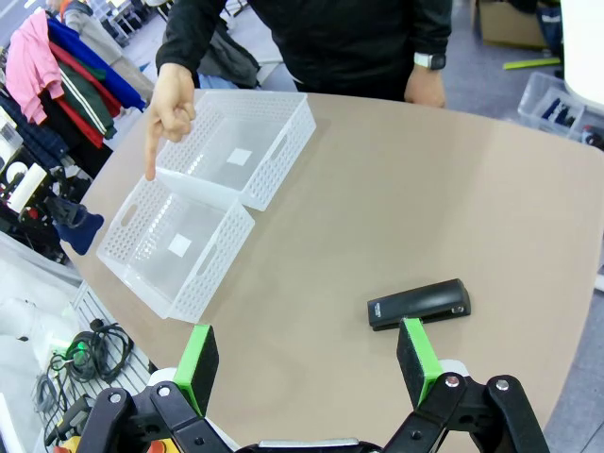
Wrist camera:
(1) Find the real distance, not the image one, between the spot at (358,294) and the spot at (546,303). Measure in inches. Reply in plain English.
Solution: Just about 9.5 in.
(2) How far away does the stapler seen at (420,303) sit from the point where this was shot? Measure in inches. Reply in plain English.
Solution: It's roughly 13.9 in from the lens.
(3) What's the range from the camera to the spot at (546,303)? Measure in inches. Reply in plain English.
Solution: 12.7 in.
